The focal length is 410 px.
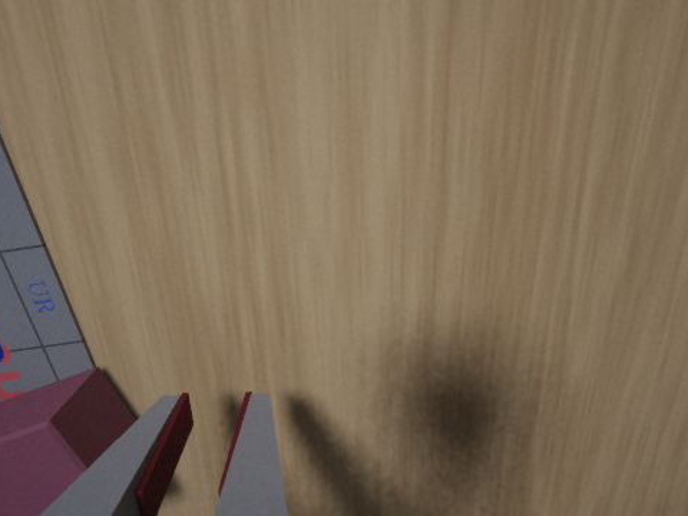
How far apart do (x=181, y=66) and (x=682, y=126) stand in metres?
0.134

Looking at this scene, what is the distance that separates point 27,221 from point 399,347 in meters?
0.116

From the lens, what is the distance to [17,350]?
131 millimetres

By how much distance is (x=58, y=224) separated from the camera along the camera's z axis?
11.8 cm

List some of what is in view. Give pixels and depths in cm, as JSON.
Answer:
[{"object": "block", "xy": [5, 452], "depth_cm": 11.1}]

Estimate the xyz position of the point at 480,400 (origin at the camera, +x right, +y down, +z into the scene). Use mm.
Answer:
(47, 49, 142)

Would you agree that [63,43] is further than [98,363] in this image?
No

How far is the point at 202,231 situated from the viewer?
0.120 metres

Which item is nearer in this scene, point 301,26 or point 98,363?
point 301,26

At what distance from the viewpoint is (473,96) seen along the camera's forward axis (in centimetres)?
10.9

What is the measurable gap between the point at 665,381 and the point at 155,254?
17.1 centimetres

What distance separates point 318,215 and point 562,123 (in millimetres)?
70

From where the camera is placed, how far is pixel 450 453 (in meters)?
0.150

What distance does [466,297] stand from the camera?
12.9cm

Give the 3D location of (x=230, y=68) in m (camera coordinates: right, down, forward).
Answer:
(-0.029, -0.049, 0.105)

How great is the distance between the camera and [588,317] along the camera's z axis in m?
0.132

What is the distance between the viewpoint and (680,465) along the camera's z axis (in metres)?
0.154
